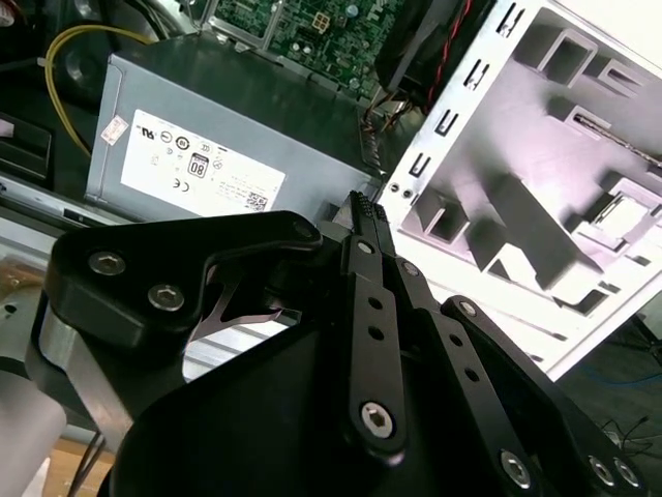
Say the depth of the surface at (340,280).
10.5 cm
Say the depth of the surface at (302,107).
25.1 cm
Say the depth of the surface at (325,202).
21.6 cm
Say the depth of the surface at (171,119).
19.6 cm
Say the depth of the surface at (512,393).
9.6 cm
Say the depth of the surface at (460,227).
35.0 cm
